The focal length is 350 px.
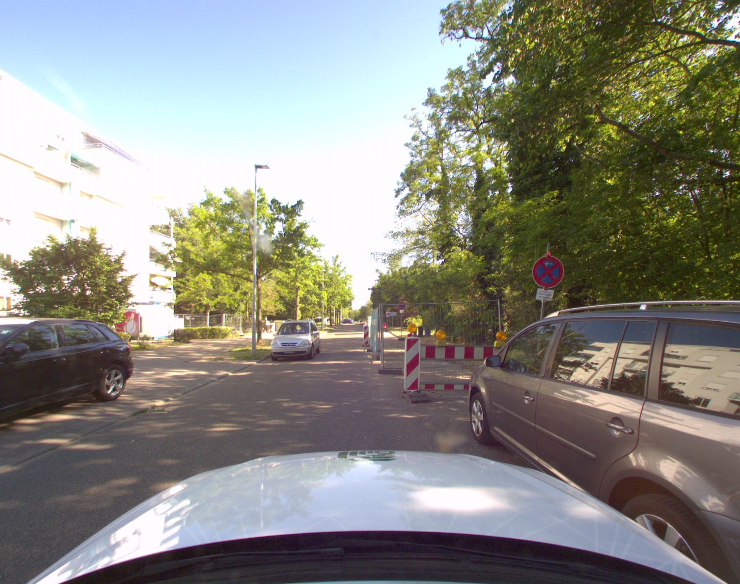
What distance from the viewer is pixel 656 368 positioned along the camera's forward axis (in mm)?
2023

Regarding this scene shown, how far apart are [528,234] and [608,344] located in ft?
18.2

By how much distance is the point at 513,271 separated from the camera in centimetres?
1151

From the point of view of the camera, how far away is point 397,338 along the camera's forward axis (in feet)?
94.8

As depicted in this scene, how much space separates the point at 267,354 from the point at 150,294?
80.3 ft

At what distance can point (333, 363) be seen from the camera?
482 inches

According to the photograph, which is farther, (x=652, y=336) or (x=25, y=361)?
(x=25, y=361)

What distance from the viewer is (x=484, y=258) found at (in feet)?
51.8

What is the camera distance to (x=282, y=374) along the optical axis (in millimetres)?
10125

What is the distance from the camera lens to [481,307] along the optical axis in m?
15.1

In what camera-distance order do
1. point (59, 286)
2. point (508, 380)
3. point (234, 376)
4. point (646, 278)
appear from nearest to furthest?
1. point (508, 380)
2. point (646, 278)
3. point (234, 376)
4. point (59, 286)

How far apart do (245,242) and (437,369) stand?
1208cm

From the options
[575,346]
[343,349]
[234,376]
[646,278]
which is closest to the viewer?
[575,346]

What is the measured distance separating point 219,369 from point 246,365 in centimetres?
120

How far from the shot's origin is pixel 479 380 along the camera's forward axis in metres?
4.33

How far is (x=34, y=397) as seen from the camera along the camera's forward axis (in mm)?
4972

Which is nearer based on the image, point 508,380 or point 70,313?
point 508,380

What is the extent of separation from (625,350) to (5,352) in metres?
7.12

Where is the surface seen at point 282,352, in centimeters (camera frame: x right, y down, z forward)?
(-359, 244, 1408)

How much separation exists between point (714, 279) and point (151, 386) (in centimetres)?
1149

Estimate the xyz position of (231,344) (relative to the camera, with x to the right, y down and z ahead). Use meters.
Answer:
(-8.58, 3.23, 21.26)

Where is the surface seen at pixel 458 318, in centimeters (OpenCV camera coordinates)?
(368, 115, 1494)

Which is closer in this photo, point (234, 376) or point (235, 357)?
point (234, 376)
